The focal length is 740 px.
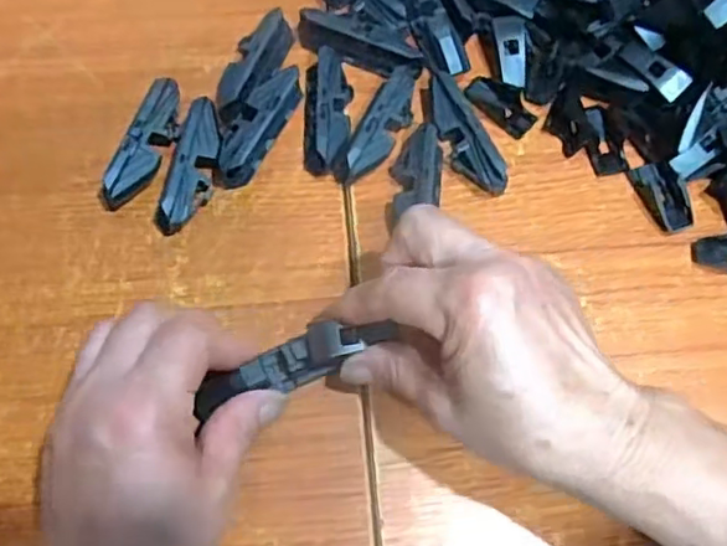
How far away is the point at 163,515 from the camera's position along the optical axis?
273 mm

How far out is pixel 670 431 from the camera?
0.273 metres

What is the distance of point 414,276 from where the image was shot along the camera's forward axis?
0.293m

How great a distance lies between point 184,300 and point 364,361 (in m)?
0.101

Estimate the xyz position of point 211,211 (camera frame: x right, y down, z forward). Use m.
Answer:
(-0.079, -0.032, 0.386)

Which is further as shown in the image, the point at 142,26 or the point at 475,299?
the point at 142,26

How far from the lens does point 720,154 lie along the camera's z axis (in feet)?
1.296

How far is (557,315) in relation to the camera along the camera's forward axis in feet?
0.943

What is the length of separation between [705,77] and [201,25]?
0.935ft

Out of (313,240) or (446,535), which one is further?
(313,240)

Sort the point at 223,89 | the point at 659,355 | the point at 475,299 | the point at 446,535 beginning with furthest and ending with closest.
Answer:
the point at 223,89
the point at 659,355
the point at 446,535
the point at 475,299

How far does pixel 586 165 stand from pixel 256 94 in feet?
0.603

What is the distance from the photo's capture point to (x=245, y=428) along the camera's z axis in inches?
12.57

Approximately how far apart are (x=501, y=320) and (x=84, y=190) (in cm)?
23.6

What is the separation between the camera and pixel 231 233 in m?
0.383

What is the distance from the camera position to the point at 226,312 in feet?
1.207

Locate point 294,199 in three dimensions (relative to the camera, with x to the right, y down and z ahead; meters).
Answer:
(-0.036, -0.039, 0.391)

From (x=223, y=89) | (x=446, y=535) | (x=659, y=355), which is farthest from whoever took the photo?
(x=223, y=89)

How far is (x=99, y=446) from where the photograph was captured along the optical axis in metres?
0.265

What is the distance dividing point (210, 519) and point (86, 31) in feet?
0.961

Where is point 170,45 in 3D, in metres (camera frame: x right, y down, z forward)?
(-0.111, -0.132, 0.429)

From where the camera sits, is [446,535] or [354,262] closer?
[446,535]

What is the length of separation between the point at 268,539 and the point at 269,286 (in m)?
0.120
